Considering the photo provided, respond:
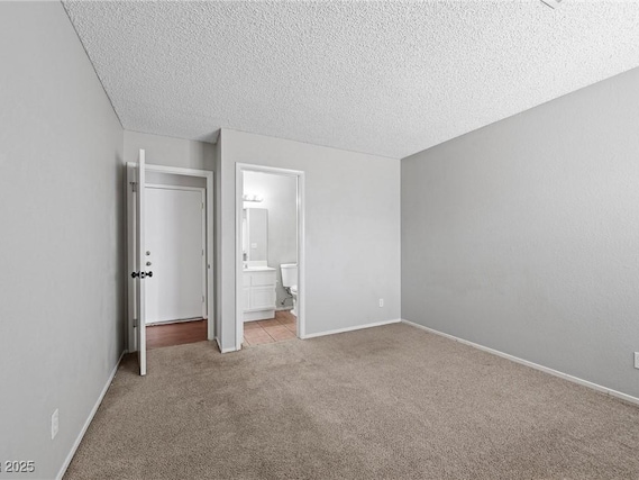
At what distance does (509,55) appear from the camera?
206 centimetres

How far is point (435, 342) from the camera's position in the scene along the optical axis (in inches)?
142

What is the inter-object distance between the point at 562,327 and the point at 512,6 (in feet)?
8.25

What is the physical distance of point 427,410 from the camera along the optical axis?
84.7 inches

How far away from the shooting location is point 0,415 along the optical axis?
3.62 ft

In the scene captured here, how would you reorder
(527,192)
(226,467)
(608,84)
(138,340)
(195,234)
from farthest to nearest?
(195,234) > (138,340) > (527,192) > (608,84) > (226,467)

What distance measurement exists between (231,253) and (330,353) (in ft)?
5.04

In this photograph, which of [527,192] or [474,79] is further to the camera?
[527,192]

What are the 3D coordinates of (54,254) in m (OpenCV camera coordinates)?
(-1.30, 0.07, 1.56)

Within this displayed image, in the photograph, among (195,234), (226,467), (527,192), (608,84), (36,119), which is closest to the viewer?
(36,119)

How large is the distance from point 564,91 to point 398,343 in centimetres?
293

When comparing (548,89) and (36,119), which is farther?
(548,89)

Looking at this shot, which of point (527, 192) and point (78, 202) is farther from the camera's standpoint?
point (527, 192)

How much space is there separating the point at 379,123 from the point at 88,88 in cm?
246

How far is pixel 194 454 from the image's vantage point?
1.76 m

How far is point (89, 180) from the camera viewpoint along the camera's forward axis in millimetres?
2147

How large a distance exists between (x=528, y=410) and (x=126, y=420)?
9.05 feet

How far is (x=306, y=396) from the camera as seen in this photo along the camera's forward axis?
2.40 meters

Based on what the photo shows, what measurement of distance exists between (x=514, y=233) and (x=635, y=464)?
6.32 ft

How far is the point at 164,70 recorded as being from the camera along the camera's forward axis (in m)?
2.28

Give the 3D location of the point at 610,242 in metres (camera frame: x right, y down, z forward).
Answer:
(2.28, 0.02, 2.32)

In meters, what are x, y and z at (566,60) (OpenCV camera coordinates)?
(1.74, -1.26, 2.10)

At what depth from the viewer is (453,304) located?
3.70 meters
